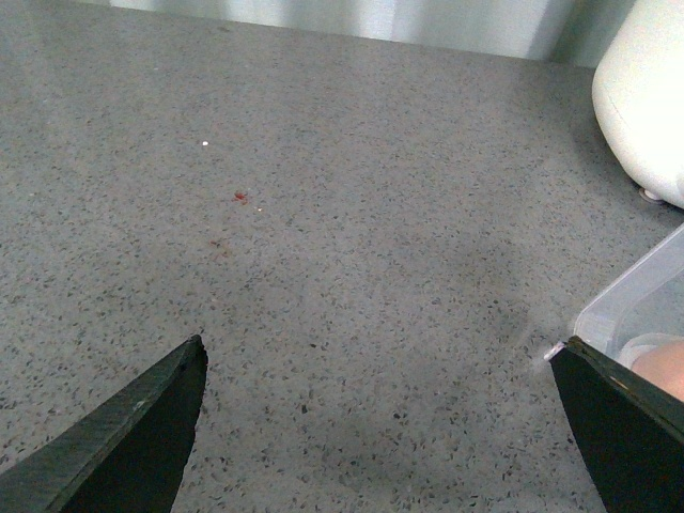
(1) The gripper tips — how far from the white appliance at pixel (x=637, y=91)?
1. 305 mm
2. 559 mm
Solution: 1
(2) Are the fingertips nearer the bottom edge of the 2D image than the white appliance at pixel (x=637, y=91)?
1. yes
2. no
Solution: 1
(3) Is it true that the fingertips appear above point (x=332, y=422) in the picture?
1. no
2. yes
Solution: 2
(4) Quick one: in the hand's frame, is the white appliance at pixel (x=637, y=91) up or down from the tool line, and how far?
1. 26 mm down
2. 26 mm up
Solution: 2
